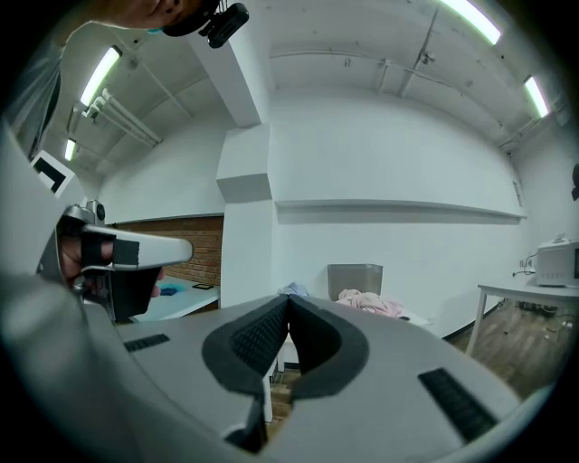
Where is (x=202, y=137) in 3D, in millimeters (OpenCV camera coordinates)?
(-1056, -1120, 1301)

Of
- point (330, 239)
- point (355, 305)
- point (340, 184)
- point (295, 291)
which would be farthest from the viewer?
point (330, 239)

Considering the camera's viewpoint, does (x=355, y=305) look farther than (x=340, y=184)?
No

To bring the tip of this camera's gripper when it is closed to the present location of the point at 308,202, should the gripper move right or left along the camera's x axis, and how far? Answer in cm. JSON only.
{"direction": "right", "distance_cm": 15.5}

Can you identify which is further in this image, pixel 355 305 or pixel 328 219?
pixel 328 219

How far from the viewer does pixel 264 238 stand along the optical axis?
37.19 inches

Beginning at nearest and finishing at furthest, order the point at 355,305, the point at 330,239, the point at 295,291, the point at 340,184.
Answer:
the point at 355,305, the point at 295,291, the point at 340,184, the point at 330,239

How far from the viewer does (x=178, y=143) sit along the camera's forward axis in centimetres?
138.4

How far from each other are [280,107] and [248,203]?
1.152 meters

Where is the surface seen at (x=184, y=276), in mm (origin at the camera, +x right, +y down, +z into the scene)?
(-1123, 492, 1205)

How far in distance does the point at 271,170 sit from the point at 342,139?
2.253 ft

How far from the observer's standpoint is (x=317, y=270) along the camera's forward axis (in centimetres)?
103.6

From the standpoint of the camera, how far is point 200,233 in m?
1.252

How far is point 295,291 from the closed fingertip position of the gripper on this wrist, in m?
0.795

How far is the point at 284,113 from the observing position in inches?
45.16

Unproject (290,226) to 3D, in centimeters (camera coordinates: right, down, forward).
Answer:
(1.2, -3.1, 112.5)

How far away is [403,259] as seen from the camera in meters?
0.942

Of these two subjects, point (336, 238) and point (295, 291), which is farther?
point (336, 238)

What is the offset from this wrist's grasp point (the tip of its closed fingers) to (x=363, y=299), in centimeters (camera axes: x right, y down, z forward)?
(36.8, 28.8, 47.2)

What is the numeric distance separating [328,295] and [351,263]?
0.995 feet

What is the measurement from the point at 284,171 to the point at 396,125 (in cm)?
130.1

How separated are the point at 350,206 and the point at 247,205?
2.745 ft

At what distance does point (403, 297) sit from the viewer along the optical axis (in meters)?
0.891

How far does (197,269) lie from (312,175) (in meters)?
1.377

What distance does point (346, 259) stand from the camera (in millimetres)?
1020

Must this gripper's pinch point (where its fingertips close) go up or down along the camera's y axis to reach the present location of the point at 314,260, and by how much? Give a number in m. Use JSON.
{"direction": "down", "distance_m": 0.189}

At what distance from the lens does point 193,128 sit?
1.385 metres
